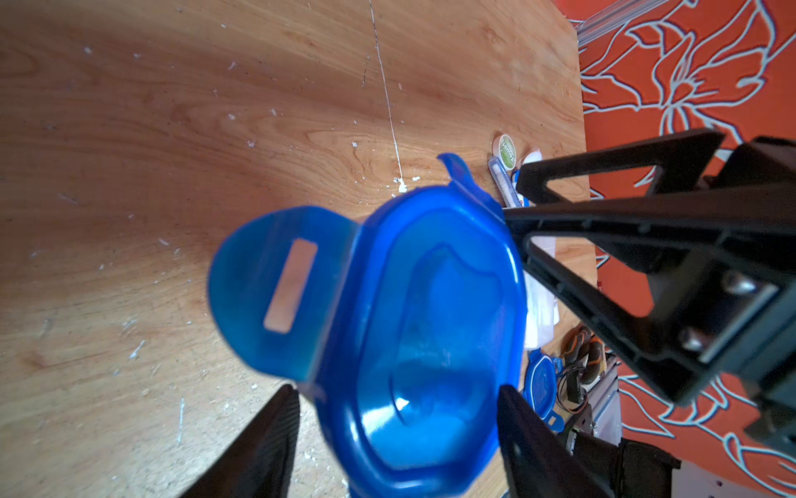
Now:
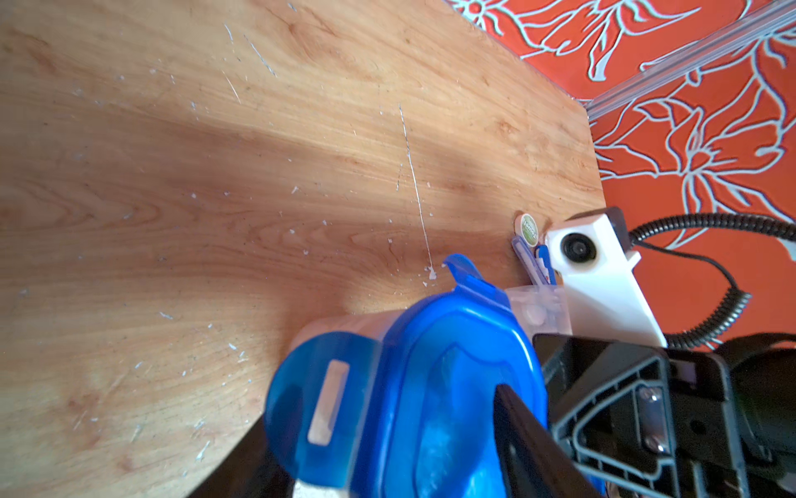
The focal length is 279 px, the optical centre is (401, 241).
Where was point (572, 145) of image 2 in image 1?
[558, 68]
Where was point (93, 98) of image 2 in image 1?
out of view
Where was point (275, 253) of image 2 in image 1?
[211, 140]
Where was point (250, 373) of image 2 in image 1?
[189, 273]
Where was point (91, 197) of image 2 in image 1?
out of view
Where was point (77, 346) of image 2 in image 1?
out of view
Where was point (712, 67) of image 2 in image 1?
out of view
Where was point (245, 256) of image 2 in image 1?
[170, 138]
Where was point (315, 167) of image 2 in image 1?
[259, 42]
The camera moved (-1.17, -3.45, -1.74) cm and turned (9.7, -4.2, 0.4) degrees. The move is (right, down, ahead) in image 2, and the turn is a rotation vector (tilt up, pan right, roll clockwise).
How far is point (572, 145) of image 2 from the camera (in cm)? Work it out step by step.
Match in image 1: (558, 68)
Lens distortion: small, but non-square pixels can throw off triangulation
Depth by eye ≈ 56.1 cm
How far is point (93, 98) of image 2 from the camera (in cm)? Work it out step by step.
Match in image 1: out of view, so can't triangulate
Depth by eye ≈ 16.0 cm
